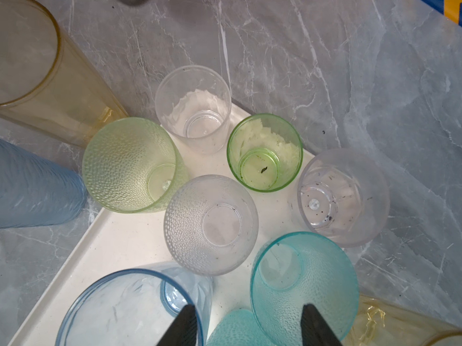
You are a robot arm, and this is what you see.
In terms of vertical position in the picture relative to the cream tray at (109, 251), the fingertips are further down.
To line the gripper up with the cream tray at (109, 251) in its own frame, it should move 7in to the left and 4in down.
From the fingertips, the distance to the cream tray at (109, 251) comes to 9in.
